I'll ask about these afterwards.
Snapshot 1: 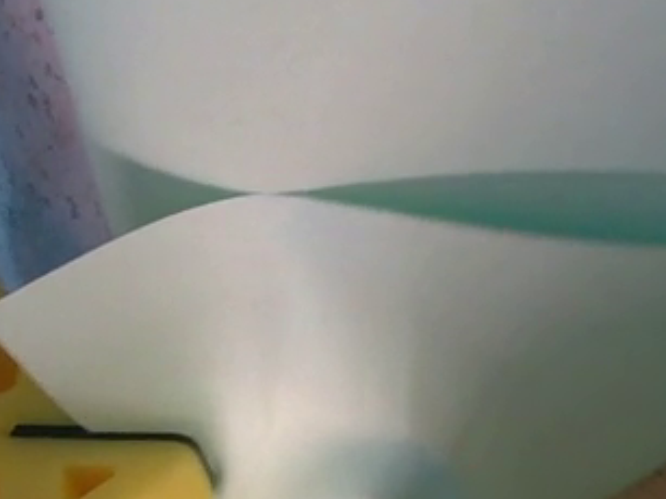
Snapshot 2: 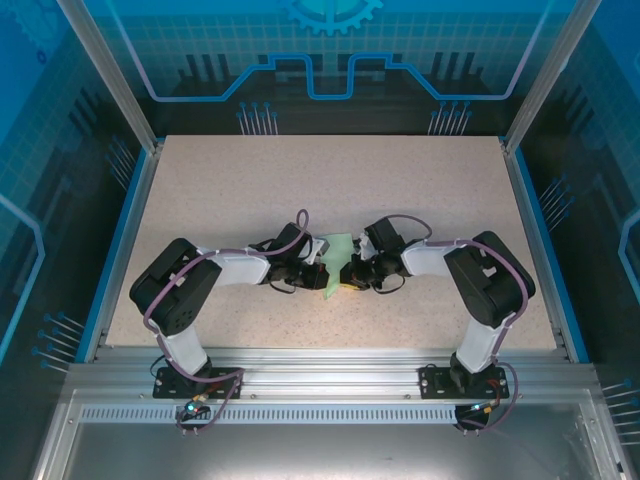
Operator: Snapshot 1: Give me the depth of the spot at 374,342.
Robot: The camera is 80 millimetres from the spot at 374,342.
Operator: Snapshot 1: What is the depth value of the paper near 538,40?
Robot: That's 59 millimetres.
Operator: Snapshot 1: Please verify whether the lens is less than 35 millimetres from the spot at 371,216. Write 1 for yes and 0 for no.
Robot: 0
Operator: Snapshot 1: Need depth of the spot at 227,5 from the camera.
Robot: Roughly 82 millimetres from the viewpoint.
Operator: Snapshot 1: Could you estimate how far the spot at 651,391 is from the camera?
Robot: It's roughly 61 millimetres from the lens.
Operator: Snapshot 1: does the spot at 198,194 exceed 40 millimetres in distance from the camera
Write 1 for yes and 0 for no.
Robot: 1
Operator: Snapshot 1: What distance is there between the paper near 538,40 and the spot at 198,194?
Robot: Straight line: 48 millimetres.
